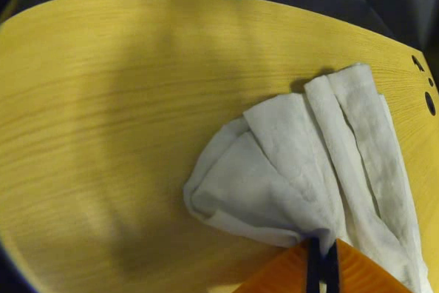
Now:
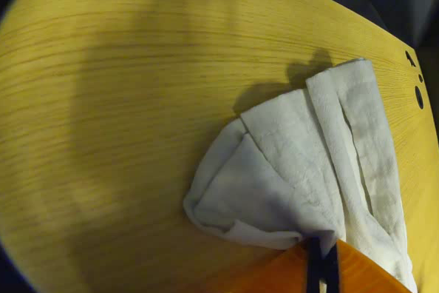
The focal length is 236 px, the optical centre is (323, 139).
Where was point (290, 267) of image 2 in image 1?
on the gripper
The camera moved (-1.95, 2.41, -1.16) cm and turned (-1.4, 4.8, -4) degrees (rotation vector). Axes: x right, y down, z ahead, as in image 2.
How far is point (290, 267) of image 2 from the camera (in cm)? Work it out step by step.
In image 1: it moves with the camera, so can't triangulate
Depth by eye ~ 9.5 cm
